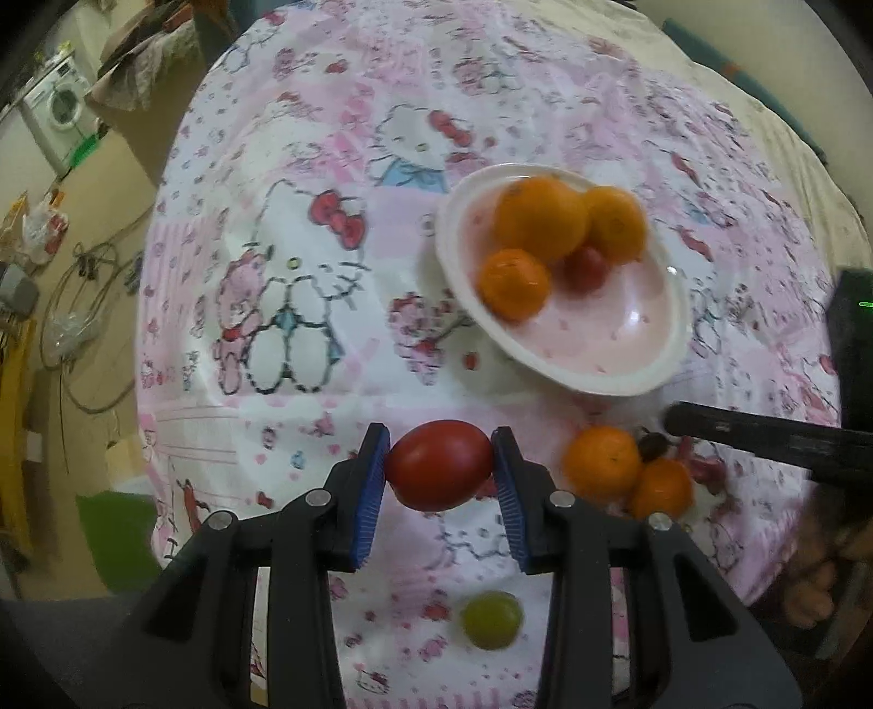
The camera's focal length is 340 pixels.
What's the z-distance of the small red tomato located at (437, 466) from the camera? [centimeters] I'd say 10.4 cm.
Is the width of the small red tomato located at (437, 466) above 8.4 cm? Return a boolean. False
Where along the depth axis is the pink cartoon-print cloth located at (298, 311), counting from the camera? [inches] Roughly 6.5 in.
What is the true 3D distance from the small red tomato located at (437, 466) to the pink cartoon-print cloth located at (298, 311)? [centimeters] I'd say 11.1 cm.
